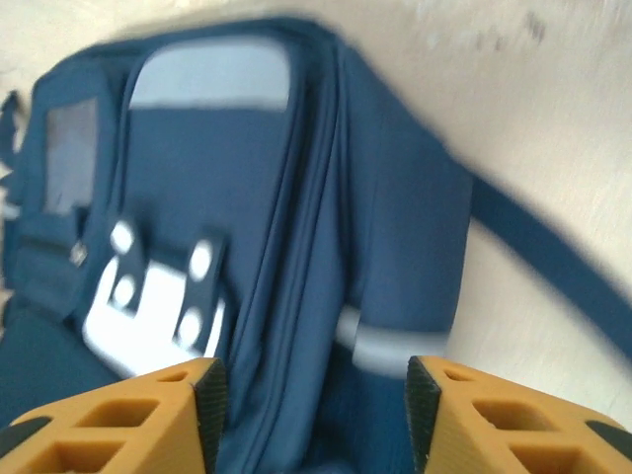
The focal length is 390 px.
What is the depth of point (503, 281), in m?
0.196
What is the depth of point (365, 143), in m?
0.158
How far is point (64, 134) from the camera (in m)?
0.274
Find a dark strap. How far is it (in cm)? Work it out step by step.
Position in the image: (553, 257)
Opposite edges: (544, 278), (572, 248)
Apparent span = √((572 − 544)² + (278 − 248)²) = 41 px
Real span ≈ 1.9 cm
Depth = focal length × real span / apparent span = 390 × 1.9 / 41 = 18.1 cm
